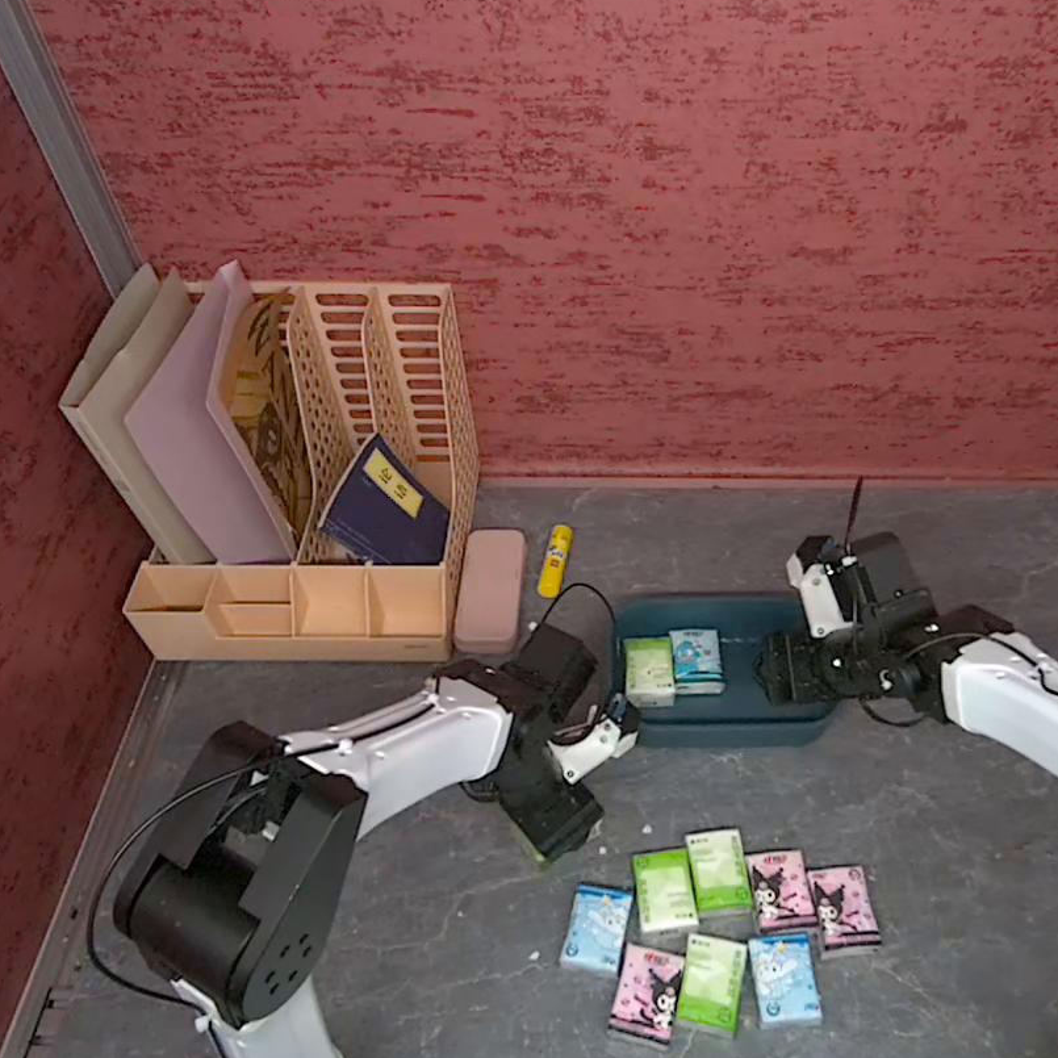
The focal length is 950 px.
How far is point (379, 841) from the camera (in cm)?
92.9
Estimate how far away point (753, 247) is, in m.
1.014
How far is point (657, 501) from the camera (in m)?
1.224
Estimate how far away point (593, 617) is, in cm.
110.5
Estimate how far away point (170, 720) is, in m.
1.029
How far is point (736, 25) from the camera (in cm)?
83.3
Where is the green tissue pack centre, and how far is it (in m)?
(718, 860), 0.891 m
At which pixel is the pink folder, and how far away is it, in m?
(222, 504), 1.052 m
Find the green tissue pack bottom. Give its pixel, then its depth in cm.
(713, 978), 82.2 cm
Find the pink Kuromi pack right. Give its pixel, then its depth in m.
(843, 898), 0.868 m
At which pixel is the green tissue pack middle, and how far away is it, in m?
(665, 895), 0.868 m
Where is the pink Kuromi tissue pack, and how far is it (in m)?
(783, 899), 0.867 m
